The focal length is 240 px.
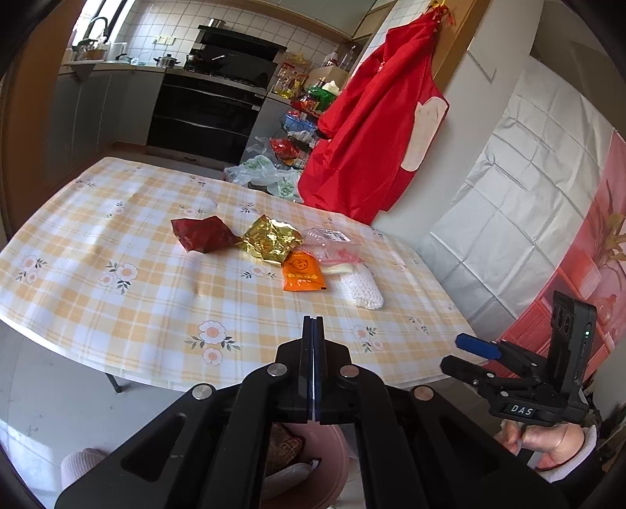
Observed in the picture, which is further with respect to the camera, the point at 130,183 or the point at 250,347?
the point at 130,183

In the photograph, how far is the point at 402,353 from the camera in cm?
42.9

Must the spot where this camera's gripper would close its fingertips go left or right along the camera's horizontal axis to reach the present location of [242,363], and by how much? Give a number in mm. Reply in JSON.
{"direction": "left", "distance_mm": 89}

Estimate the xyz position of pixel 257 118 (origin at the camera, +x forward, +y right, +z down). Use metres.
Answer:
(1.664, -0.435, -1.136)

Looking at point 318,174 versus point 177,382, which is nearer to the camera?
point 177,382

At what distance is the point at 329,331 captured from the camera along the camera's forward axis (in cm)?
39.9

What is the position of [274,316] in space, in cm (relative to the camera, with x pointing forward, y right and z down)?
(37.2, -5.9, 9.0)

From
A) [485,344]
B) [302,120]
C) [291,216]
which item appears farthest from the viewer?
[302,120]

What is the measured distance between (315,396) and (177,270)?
0.352m

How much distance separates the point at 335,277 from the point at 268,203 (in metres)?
0.306

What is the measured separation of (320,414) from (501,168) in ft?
3.528

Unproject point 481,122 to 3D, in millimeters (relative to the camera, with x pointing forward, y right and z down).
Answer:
(648, 661, -536)

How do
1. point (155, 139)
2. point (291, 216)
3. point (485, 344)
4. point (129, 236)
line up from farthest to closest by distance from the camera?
point (155, 139), point (291, 216), point (129, 236), point (485, 344)

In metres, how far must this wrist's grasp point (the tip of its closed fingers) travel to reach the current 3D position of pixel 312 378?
0.052

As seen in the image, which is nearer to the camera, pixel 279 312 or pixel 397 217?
pixel 279 312

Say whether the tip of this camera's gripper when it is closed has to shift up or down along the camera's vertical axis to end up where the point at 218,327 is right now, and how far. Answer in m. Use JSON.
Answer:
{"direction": "down", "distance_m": 0.059}

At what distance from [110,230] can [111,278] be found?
122 mm

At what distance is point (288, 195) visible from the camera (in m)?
1.239

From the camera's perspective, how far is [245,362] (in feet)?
0.945

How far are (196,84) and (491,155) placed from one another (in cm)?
198.7

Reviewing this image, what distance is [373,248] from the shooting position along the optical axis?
2.456 feet

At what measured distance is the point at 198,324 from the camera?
0.978ft

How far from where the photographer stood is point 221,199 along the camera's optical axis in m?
0.578

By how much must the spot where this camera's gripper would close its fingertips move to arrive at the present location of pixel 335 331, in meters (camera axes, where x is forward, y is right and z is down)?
(0.274, 0.041, 0.088)

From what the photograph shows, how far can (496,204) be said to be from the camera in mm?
738

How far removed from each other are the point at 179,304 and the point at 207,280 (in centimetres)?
7.0

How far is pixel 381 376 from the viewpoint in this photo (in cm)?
36.4
